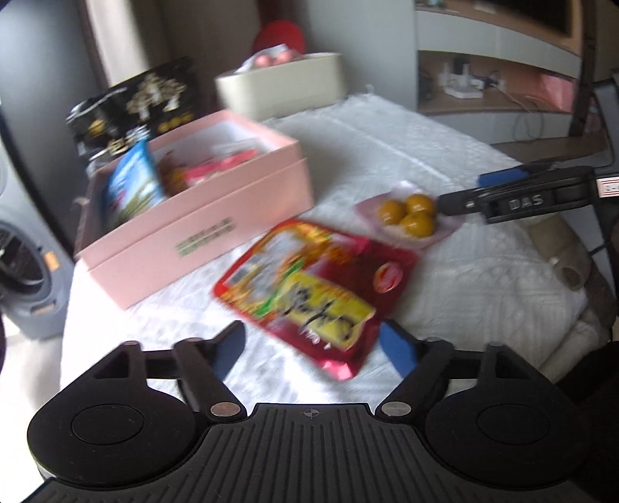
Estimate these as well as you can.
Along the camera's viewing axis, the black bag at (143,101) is 361 mm out.
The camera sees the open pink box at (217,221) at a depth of 215 mm.
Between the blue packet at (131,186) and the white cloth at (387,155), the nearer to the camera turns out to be the blue packet.
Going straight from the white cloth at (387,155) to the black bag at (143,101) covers 386 mm.
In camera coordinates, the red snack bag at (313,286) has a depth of 183 mm.
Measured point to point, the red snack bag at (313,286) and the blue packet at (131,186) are 210 mm apart.
